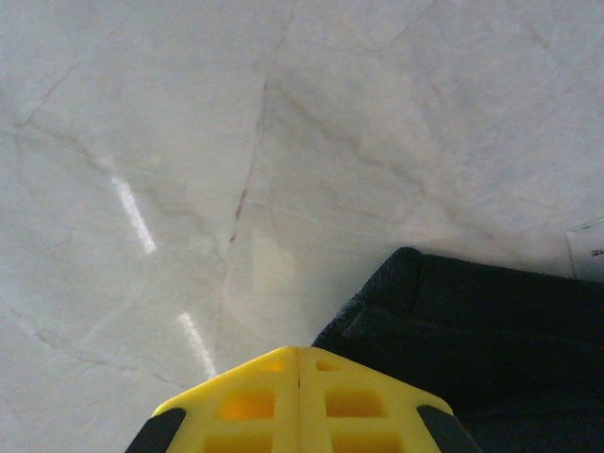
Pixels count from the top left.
Camera-to-spot at (190,153) range in inches?
Answer:
4.3
Could you check if the spot at (160,262) is closer to the camera than 2 inches? Return a boolean.
Answer:
False
depth of the spot at (460,24)
Report lengths in inches.
Answer:
3.8
Check whether the distance from the camera to the spot at (279,77) is below 9 inches. Return a boolean.
Answer:
True
how far between the spot at (279,77) and the spot at (460,24)
Report lengths in inches.
Answer:
2.0
